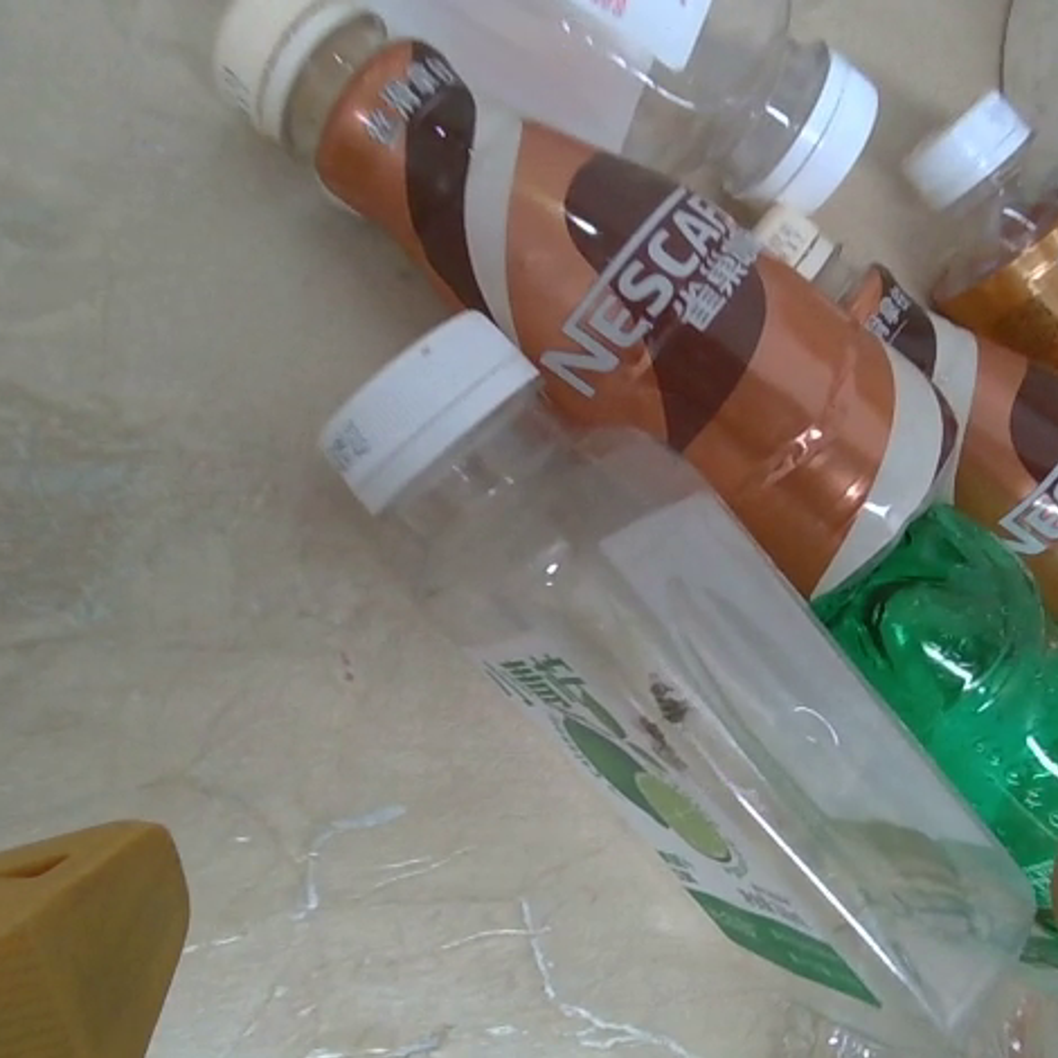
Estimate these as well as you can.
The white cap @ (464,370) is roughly 0.017 m across.
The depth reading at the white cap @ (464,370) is 0.148 m.
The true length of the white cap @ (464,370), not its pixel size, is 0.037 m.
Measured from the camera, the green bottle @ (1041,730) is 0.182 m away.
